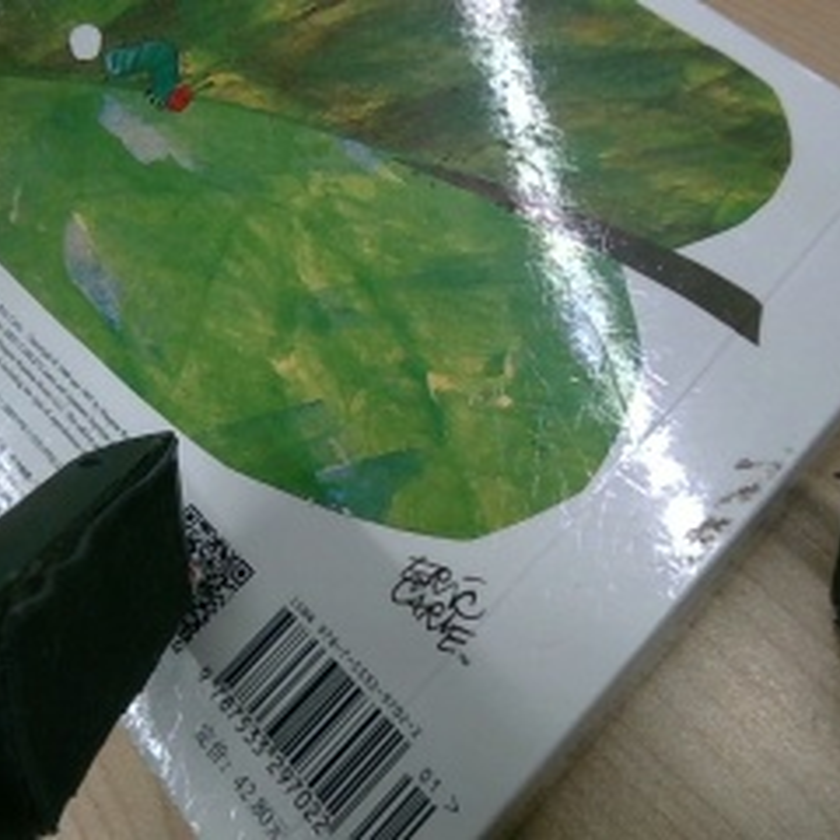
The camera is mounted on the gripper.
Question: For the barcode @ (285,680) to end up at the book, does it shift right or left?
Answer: Right.

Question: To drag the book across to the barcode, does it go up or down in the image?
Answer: Down.

